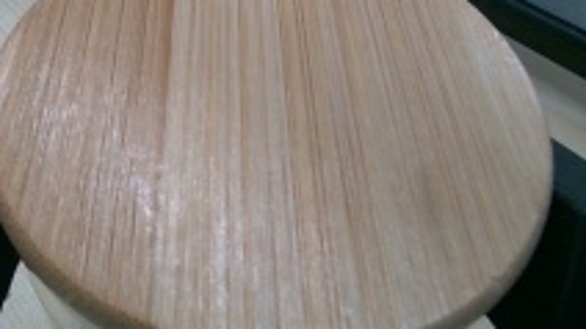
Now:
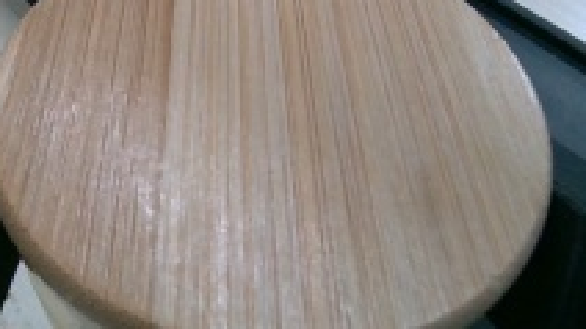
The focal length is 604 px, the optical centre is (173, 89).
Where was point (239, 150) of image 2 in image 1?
moved
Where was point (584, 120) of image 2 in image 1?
out of view
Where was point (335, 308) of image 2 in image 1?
on the gripper
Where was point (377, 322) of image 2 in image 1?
on the gripper
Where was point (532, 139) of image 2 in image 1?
on the gripper
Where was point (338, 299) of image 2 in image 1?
on the gripper
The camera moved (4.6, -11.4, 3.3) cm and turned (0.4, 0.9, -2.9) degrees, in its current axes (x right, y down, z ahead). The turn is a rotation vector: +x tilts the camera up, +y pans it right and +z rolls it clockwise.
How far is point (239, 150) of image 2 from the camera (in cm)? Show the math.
Same point in image 1: it moved, so can't triangulate
Estimated depth: about 7.0 cm
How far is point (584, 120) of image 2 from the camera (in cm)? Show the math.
Same point in image 1: out of view, so can't triangulate
Estimated depth: about 26.9 cm
